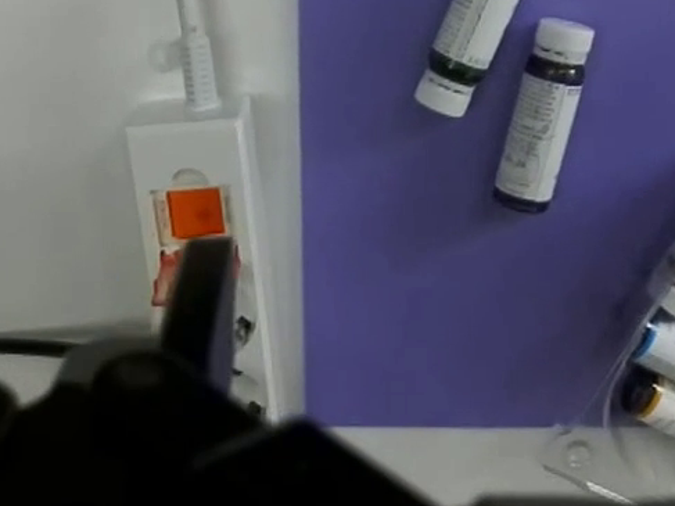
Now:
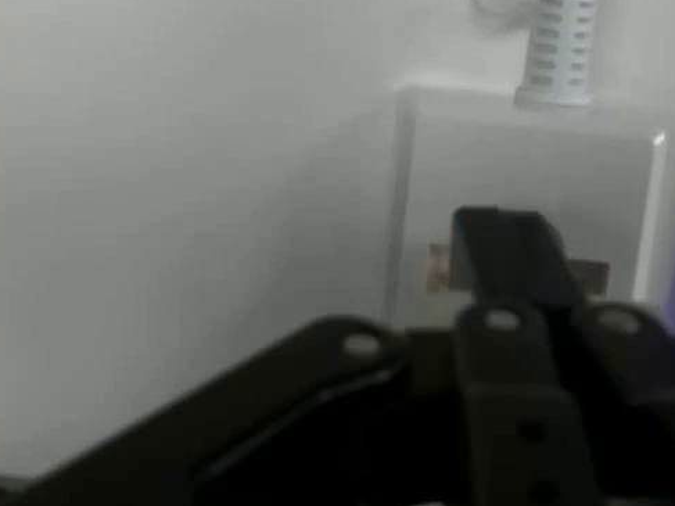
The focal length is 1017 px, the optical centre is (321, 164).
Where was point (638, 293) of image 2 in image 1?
[247, 196]
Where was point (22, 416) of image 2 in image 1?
out of view
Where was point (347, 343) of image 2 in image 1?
on the gripper
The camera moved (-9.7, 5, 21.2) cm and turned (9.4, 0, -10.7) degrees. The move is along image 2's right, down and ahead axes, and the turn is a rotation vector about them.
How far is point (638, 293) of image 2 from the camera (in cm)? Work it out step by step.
Same point in image 1: (247, 196)
Lens distortion: small
Without the rotation = (247, 196) rotated by (-9.4, 0, 10.7) degrees = (225, 350)
Parallax in x = 225 - 638 = -413 px
Pixels from centre = 225 - 321 = -96 px
Depth = (focal length × move right - pixels from centre × move ahead) / parallax = (1017 × (-9.7) - (-96) × 21.2) / (-413) = (-9864.9 - (-2035.2)) / (-413) = -7829.7 / (-413) = 19.0 cm
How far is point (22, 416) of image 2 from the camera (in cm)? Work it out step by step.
Same point in image 1: out of view, so can't triangulate
Estimated depth ≈ 24.5 cm
